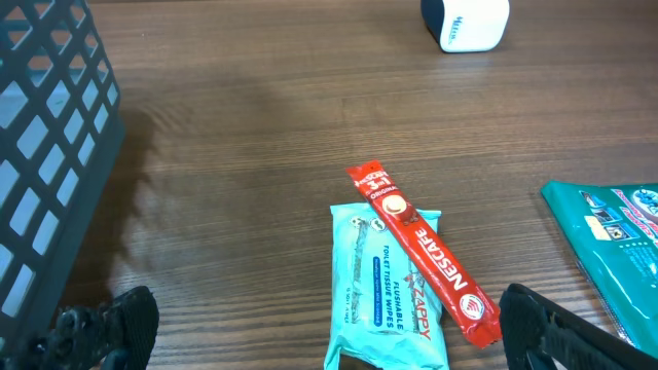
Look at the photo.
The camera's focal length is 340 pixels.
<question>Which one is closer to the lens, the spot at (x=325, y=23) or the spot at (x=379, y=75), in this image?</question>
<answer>the spot at (x=379, y=75)</answer>
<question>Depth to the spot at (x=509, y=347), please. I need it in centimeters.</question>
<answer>8.8 cm</answer>
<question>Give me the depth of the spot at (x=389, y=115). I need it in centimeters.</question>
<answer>36.3 cm</answer>
